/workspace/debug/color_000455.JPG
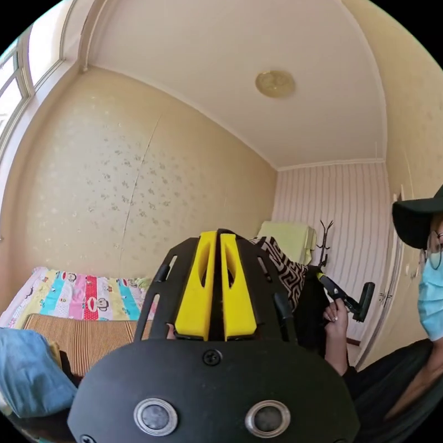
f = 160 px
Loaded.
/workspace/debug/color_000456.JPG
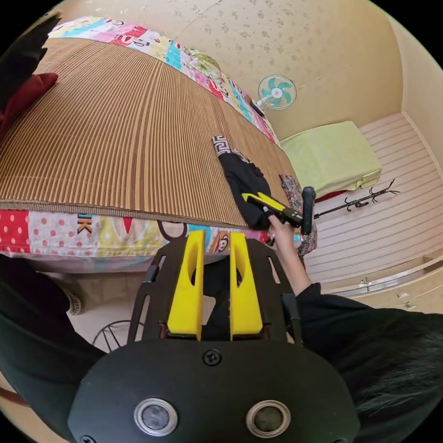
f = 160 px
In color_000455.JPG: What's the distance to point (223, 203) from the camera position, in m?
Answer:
2.40 meters
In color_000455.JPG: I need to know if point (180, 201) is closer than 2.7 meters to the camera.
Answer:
yes
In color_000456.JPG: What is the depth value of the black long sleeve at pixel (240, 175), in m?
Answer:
0.48 meters
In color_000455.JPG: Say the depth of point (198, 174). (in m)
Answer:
2.11 meters
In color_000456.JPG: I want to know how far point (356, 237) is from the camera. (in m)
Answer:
1.77 meters
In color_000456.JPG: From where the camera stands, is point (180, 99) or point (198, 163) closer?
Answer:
point (198, 163)
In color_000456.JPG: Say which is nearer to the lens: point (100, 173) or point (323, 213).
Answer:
point (100, 173)
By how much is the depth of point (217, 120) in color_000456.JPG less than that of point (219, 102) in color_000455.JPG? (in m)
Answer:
1.26 meters
